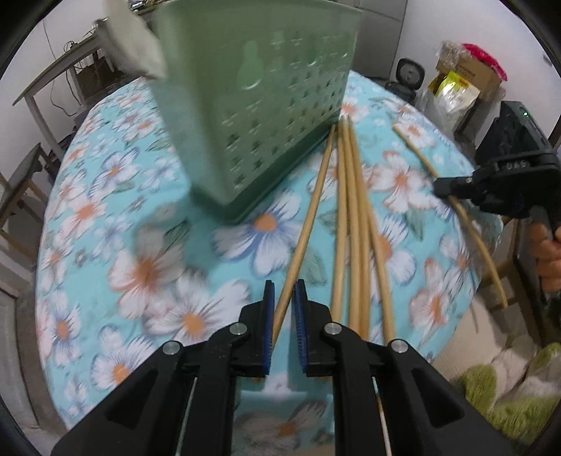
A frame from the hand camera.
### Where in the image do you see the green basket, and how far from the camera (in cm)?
(259, 105), 10.6 centimeters

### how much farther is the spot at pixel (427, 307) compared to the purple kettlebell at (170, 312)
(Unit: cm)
no purple kettlebell in view

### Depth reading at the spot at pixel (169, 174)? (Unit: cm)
17.3 centimeters

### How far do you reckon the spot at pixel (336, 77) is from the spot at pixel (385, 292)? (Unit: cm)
18.8 centimeters

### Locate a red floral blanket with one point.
no red floral blanket in this image

